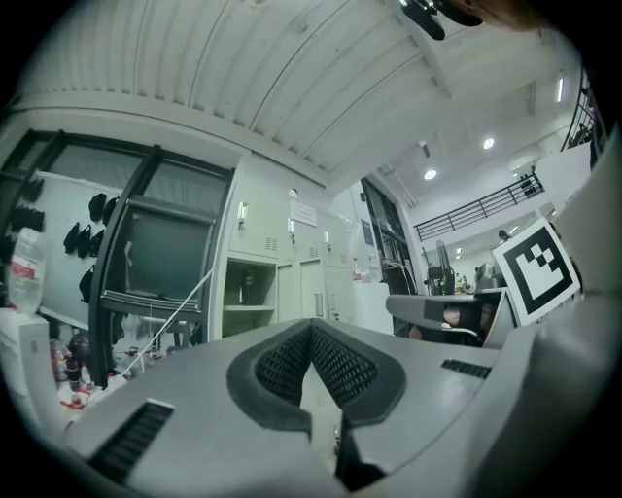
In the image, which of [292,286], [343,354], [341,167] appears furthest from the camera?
[341,167]

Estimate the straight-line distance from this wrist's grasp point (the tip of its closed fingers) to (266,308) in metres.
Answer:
0.701

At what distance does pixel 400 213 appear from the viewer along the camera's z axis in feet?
18.298

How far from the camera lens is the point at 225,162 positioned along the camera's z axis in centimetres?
148.5

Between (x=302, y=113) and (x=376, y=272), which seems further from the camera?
(x=376, y=272)

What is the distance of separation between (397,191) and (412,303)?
270.05 inches

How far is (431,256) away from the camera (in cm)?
459.8

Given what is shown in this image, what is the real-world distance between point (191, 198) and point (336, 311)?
1.802 metres

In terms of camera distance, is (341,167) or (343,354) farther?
(341,167)

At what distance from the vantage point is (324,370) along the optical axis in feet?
0.280

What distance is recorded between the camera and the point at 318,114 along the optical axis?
1.366 meters

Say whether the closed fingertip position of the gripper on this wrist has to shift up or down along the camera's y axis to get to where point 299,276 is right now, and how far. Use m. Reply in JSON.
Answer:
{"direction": "down", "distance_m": 0.086}

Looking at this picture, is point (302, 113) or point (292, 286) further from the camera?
point (302, 113)

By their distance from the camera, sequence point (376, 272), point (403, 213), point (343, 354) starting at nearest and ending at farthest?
point (343, 354) → point (376, 272) → point (403, 213)

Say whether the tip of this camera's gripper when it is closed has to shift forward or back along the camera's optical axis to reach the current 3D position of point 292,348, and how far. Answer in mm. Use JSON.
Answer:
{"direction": "back", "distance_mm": 28}

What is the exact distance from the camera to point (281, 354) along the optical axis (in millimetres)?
72

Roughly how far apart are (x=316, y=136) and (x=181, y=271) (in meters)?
2.151

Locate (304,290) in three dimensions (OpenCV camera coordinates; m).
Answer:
(-0.028, 0.197, 0.652)

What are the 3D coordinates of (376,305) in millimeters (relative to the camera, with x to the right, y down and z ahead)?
(554, 496, 1131)

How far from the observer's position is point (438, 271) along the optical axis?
1565 mm

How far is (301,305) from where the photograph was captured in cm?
63.4

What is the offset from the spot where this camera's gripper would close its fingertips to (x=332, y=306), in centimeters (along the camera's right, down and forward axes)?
(13.8, 34.1, 81.4)

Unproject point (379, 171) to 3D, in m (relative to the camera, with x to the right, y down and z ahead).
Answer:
(2.477, -2.724, 4.684)

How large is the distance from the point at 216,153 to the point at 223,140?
6.40 inches

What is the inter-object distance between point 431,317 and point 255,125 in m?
2.159

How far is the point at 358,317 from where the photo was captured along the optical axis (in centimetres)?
106.3

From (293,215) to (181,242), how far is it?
3.568ft
